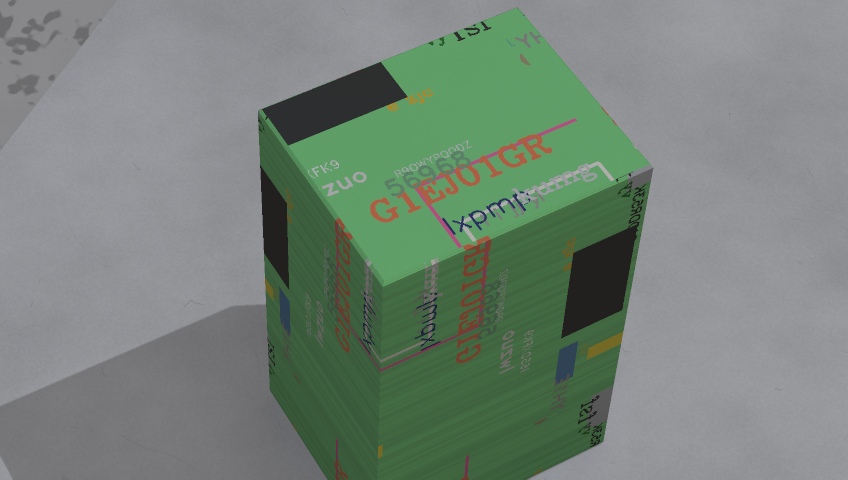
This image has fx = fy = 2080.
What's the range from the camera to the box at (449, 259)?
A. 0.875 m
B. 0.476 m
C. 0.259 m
B
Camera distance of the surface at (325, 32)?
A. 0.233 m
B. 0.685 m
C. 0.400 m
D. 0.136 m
B
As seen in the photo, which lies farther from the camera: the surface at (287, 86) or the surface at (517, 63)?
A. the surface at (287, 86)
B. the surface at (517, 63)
A
